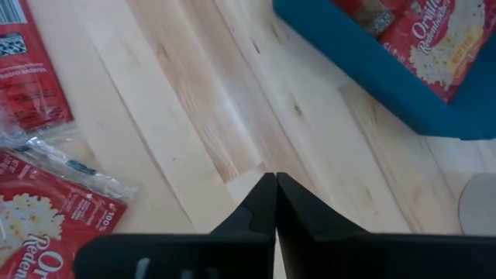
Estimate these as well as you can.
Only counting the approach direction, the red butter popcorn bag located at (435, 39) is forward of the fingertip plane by 7.3 inches.
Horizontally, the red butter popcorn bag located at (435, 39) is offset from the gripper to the right.
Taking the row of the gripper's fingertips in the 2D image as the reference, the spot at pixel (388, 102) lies above it.
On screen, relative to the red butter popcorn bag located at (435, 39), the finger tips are lower.
